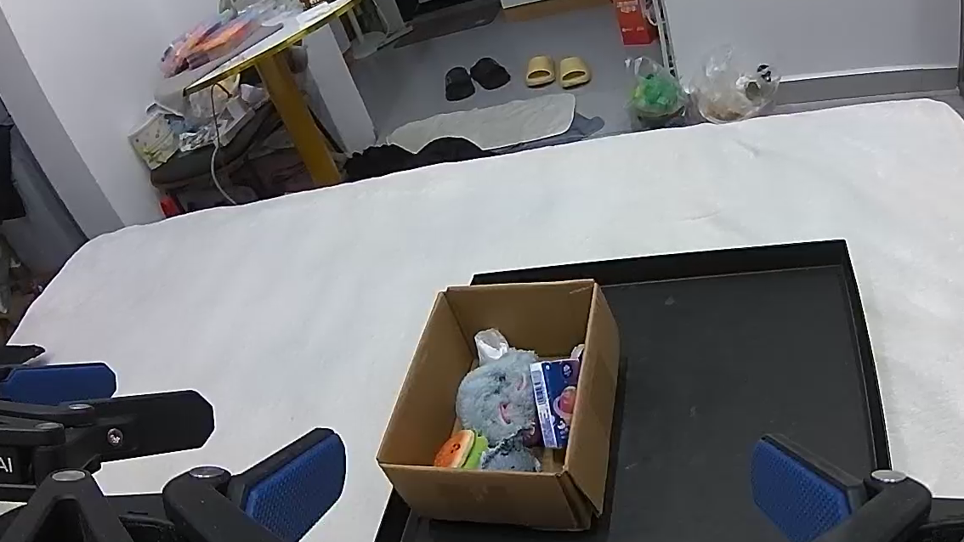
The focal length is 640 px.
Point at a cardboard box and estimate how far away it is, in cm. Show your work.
Location: (550, 318)
Edge pixels: (401, 390), (612, 408)
Size in pixels = sqrt((612 - 401)^2 + (408 - 390)^2) = 212 px
Real size: about 18.0 cm
Distance from the camera = focal length * real size / size in pixels = 640 * 18.0 / 212 = 54.3 cm
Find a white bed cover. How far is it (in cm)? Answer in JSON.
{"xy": [290, 307], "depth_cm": 83.8}
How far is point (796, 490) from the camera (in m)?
0.108
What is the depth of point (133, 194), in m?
1.592
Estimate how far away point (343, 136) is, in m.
2.068
